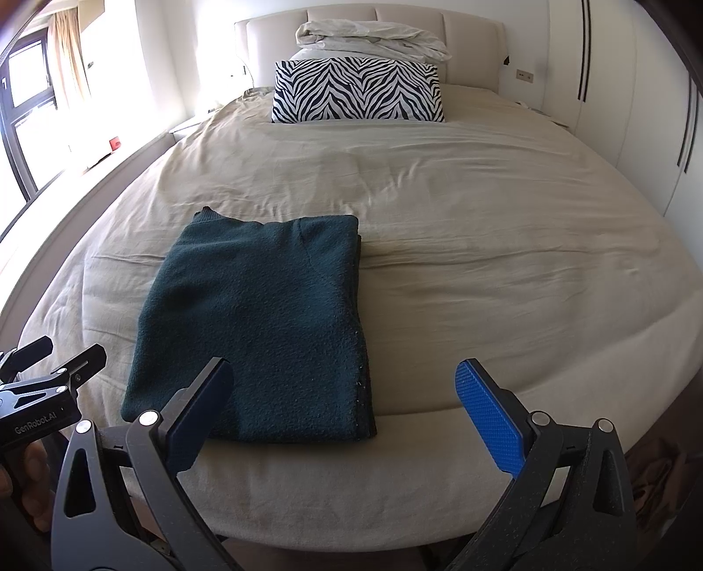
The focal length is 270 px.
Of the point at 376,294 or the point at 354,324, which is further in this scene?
the point at 376,294

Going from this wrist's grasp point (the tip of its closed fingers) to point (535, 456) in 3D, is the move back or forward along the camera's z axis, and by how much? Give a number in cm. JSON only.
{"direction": "back", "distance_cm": 8.2}

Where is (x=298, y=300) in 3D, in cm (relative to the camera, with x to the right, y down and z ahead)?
(-4.1, 1.6, 23.5)

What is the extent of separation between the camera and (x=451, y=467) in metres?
0.161

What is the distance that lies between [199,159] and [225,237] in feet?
1.594

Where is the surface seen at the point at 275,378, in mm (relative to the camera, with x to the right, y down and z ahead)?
(-52, 72, 191)

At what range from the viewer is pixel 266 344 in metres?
0.211

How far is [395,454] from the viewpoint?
0.174 meters

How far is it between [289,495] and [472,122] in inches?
40.10

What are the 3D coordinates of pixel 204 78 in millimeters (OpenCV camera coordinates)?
(-1130, -1645, 1505)

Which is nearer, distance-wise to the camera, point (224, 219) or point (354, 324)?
point (354, 324)

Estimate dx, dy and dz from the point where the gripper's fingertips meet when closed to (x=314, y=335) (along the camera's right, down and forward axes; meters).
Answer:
(-0.025, 0.006, 0.080)

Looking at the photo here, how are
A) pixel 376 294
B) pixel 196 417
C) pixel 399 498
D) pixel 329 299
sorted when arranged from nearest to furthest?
1. pixel 196 417
2. pixel 399 498
3. pixel 329 299
4. pixel 376 294

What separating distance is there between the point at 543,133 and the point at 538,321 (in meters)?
0.930

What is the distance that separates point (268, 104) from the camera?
1.090 metres

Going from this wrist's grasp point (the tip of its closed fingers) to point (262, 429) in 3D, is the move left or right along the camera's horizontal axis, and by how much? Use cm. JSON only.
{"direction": "left", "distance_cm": 6.0}

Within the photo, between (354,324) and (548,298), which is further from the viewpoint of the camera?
(548,298)

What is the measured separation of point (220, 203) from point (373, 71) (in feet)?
2.359

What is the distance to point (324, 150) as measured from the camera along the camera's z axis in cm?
54.6

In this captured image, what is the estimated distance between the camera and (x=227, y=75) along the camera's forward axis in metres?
1.503

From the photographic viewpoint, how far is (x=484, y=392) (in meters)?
0.081

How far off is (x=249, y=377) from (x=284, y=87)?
95.2 cm

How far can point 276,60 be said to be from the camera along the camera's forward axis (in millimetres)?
1318

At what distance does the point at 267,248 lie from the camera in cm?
28.8

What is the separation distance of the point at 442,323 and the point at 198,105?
97.78 inches

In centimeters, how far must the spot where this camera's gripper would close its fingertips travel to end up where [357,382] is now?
6.0

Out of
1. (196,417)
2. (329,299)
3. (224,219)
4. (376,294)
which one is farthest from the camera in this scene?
(224,219)
